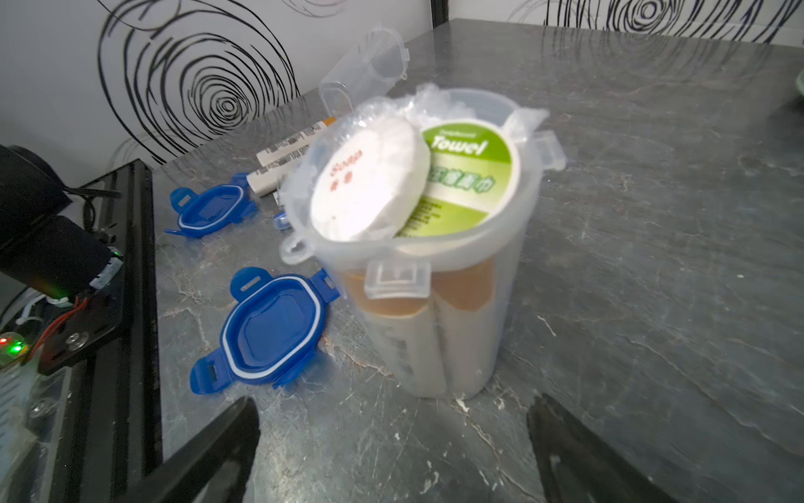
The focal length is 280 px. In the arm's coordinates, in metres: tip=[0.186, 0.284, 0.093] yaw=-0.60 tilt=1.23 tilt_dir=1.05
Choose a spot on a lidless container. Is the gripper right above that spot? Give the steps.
Lidless container: pixel (431, 244)
Where the gripper would land: (426, 459)
Offset right in the picture ~ 0.019 m
Offset up in the picture ~ 0.018 m
Picture right, in the arm's axes = (cos(yaw), sin(yaw)) = (cos(-0.60), sin(-0.60)) = (0.825, -0.565)
Picture up, in the arm's axes = (-sin(yaw), cos(yaw)) = (0.565, 0.825)
Move = offset right * picture right + offset up * picture up = 0.019 * (0.825, -0.565) + 0.018 * (0.565, 0.825) = (0.026, 0.004) m
Target = tip + move = (0.186, 0.284) + (0.026, 0.004) = (0.212, 0.288) m
Distance to move = sqrt(0.026**2 + 0.004**2) = 0.026 m
Lined up (within 0.02 m)? 0.026 >= 0.02, so no
